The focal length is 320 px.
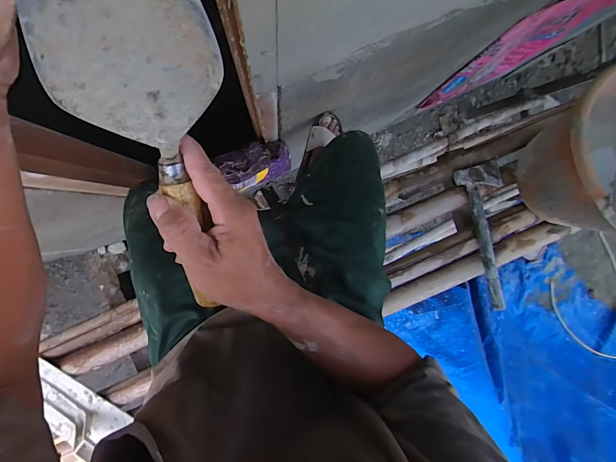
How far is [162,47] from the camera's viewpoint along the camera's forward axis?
0.18 m

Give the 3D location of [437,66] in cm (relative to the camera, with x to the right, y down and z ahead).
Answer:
(41.5, -52.6, 101.0)

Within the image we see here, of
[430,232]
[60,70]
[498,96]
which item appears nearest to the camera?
[60,70]

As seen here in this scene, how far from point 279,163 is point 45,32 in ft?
3.79

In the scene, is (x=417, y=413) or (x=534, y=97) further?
(x=534, y=97)

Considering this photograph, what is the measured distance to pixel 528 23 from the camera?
39.70 inches

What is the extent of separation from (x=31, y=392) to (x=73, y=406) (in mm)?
441

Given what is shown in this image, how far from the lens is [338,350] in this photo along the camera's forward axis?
29.3 cm

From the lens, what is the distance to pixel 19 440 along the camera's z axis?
19.6 cm

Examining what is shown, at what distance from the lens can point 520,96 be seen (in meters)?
1.84

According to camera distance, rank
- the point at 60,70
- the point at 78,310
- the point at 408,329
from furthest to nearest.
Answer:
the point at 408,329 → the point at 78,310 → the point at 60,70

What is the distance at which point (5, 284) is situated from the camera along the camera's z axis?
202 mm

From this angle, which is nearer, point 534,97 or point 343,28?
point 343,28

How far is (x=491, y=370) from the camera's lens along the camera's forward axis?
1651 millimetres

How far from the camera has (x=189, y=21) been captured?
179mm

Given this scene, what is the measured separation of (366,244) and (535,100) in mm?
1886

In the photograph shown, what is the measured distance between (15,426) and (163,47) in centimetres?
25.1

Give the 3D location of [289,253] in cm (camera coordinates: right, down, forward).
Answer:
(-2.9, 3.6, 49.7)

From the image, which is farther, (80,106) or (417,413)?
(417,413)

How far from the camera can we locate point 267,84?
590 mm

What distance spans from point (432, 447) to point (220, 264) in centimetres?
21.0

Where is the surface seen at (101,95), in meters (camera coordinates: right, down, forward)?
(-0.111, -0.073, 0.170)

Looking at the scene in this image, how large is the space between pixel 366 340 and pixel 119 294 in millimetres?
532
